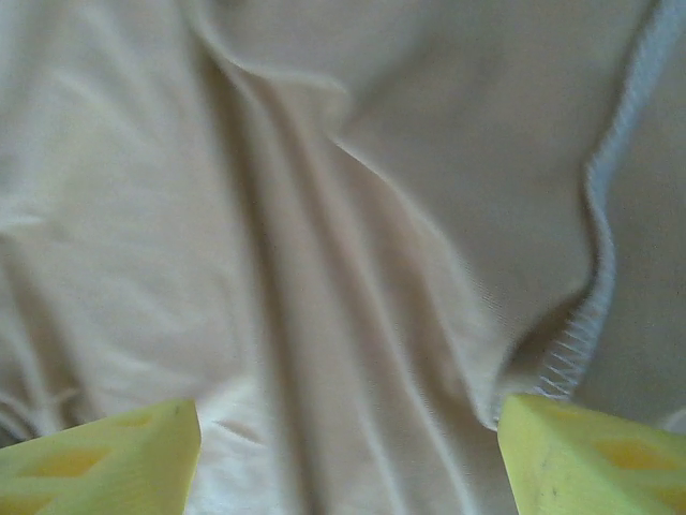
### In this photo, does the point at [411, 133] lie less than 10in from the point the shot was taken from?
yes

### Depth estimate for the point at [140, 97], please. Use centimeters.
Close to 15.3cm.

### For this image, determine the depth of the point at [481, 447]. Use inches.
Estimated at 5.4in.

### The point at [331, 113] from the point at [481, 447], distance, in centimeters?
Just about 11.8cm.

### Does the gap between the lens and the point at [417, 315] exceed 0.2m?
no

